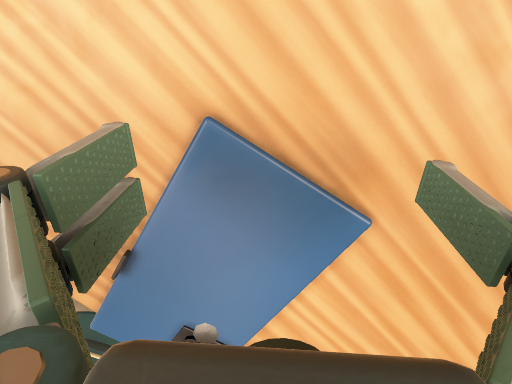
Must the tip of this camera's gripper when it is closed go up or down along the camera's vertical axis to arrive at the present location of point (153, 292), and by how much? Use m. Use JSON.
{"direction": "down", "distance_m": 0.106}

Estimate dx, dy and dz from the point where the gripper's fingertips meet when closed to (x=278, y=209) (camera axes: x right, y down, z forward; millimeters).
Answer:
(6, 23, 55)

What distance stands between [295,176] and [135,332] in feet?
0.819

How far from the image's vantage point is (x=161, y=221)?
0.246 meters

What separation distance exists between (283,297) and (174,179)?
146 millimetres

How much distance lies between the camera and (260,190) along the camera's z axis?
0.224 m

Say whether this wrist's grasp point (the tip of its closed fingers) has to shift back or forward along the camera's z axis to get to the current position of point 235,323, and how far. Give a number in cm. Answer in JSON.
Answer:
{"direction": "forward", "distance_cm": 12.3}

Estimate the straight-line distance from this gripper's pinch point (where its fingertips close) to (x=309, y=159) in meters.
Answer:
0.052

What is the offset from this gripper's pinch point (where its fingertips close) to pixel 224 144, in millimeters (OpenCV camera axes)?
(-34, -24, 34)

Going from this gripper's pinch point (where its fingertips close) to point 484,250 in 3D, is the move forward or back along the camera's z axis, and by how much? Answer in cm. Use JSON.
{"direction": "back", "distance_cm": 5.6}

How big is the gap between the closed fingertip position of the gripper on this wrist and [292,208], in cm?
6.0

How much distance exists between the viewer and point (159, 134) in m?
0.218

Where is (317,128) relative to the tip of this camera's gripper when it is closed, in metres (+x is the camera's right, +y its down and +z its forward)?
(0.031, -0.035, 0.030)

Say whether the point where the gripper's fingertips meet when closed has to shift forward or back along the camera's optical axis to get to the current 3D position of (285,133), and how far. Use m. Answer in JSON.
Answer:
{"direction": "forward", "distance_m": 0.034}

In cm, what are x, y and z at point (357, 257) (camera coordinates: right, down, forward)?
(8.7, 5.6, 25.5)

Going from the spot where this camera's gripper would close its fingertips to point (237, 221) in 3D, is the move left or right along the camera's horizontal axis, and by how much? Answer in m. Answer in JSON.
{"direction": "left", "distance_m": 0.027}

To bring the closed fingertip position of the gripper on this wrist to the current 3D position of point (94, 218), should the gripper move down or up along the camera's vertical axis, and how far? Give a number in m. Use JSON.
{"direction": "down", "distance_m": 0.022}

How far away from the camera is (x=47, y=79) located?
0.677ft

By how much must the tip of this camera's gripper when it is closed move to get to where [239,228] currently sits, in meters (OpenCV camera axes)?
(-0.025, 0.039, 0.067)

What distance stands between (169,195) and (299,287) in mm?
139
